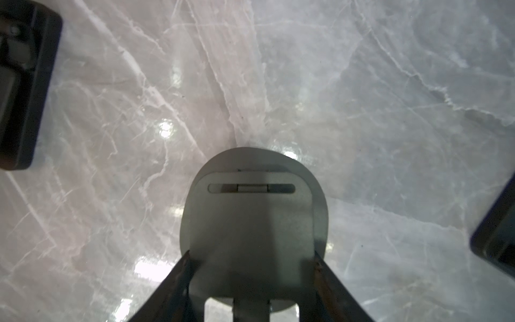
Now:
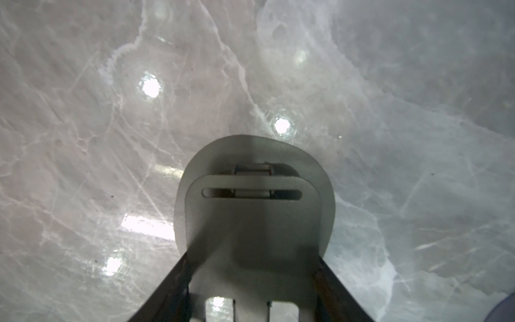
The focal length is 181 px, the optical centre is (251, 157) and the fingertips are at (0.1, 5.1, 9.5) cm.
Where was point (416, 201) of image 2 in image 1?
[355, 266]
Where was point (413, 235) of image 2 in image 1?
[358, 293]
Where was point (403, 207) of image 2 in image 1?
[345, 270]
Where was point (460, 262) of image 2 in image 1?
[400, 315]
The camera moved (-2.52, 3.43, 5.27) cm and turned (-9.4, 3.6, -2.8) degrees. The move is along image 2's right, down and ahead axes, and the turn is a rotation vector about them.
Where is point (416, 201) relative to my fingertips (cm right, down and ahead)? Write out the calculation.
Same point in image 1: (355, 266)
Lens distortion: small
With the camera's turn undone = (355, 266) rotated by (9.4, -3.6, 2.8) degrees = (329, 230)
Disparity in x = 329 - 416 = -87 px
Pixels from centre = 329 - 251 = 78 px
Depth = (focal length * move right - pixels from centre * move ahead) / disparity = (181 * (-2.52) - 78 * 5.27) / (-87) = (-456.12 - 411.06) / (-87) = -867.18 / (-87) = 10.0 cm
Right of the camera = (x - centre x) * depth / focal length = (416 - 251) * 10.0 / 181 = 9.1 cm
Down from the camera = (y - centre y) * depth / focal length = (201 - 157) * 10.0 / 181 = 2.4 cm
From the fingertips = (right, down, depth) - fingertips = (9.1, 2.4, 10.0) - (0.1, 5.1, 9.5) = (9.0, -2.7, 0.5) cm
Between the fingers? no
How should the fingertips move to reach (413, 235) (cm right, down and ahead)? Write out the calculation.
Same point in image 1: (358, 293)
Lens distortion: small
With the camera's turn undone = (358, 293) rotated by (9.4, -3.6, 2.8) degrees = (329, 252)
Disparity in x = 329 - 413 = -84 px
Pixels from centre = 329 - 251 = 78 px
Depth = (focal length * move right - pixels from centre * move ahead) / disparity = (181 * (-2.52) - 78 * 5.27) / (-84) = (-456.12 - 411.06) / (-84) = -867.18 / (-84) = 10.3 cm
Right of the camera ~ 9.2 cm
Down from the camera ~ 4.2 cm
From the fingertips = (right, down, depth) - fingertips = (9.2, 4.2, 10.3) - (0.1, 5.1, 9.5) = (9.1, -0.9, 0.8) cm
Between the fingers? no
